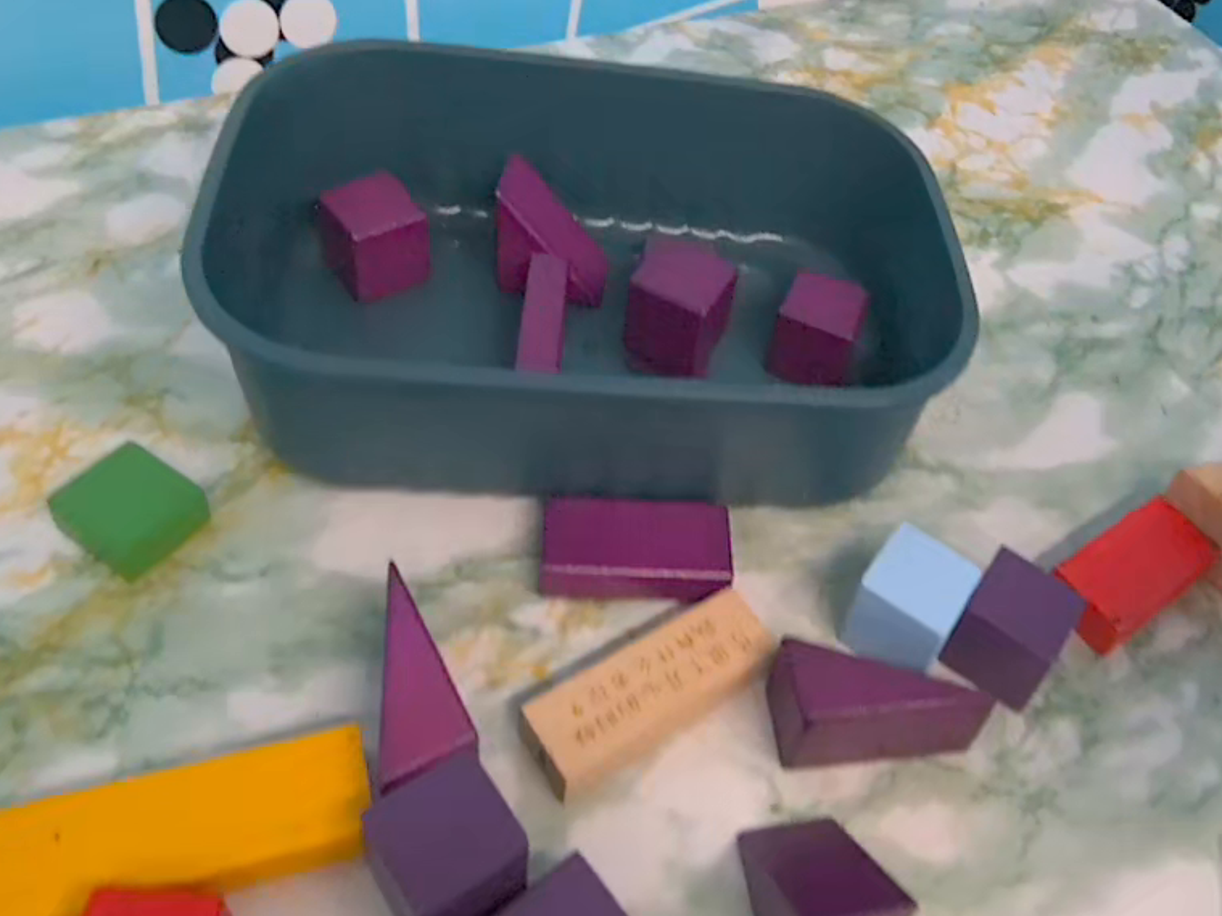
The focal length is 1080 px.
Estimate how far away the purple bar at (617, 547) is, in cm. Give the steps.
Actual span ≈ 6.1 cm
Endpoints: (541, 546), (734, 551)
Apparent span = √((734 − 541)² + (551 − 546)²) = 193 px
Distance from the camera = focal length × actual span / apparent span = 1080 × 6.1 / 193 = 34.1 cm
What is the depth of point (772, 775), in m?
0.316
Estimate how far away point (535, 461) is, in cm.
33.8
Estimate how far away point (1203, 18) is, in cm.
74.3
